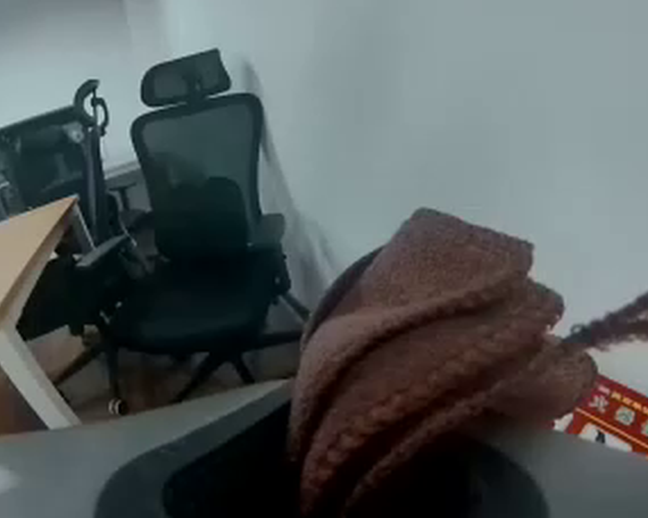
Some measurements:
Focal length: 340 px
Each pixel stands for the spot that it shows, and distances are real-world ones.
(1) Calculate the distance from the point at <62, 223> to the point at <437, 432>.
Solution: approx. 1.283 m
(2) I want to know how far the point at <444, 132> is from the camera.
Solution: approx. 0.469 m
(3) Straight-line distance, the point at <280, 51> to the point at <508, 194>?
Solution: approx. 0.664 m
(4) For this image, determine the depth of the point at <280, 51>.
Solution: approx. 0.766 m
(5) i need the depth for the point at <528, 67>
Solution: approx. 0.315 m
